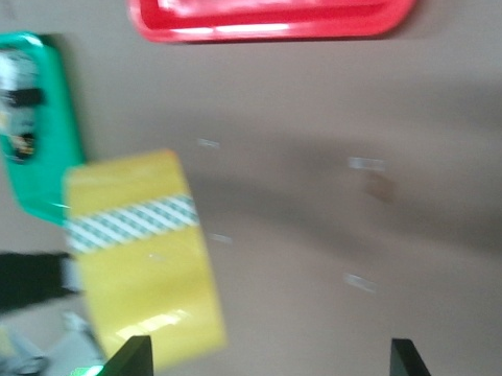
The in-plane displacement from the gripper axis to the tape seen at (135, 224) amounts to 8.6 centimeters left and 3.7 centimeters up.
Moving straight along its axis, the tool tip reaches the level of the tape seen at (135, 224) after 7.7 centimeters.
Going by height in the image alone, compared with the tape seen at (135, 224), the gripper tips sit lower.
